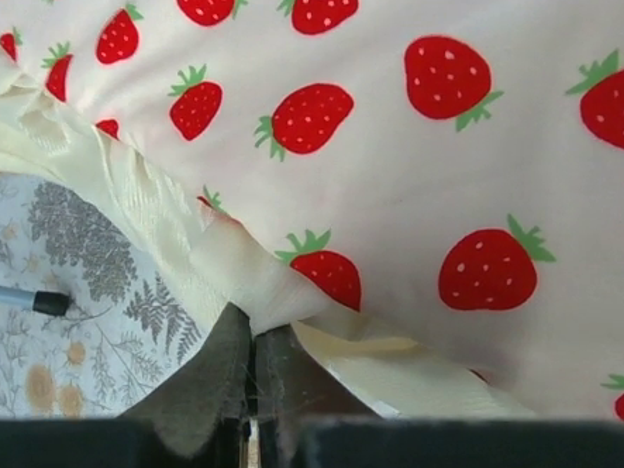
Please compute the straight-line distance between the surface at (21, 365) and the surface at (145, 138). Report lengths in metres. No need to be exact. 0.41
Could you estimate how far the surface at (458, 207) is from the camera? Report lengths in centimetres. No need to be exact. 14
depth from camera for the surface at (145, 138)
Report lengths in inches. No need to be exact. 7
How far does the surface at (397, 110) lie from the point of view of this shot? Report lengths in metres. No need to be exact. 0.14
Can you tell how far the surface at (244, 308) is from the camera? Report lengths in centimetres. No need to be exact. 13
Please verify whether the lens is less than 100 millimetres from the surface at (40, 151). nope
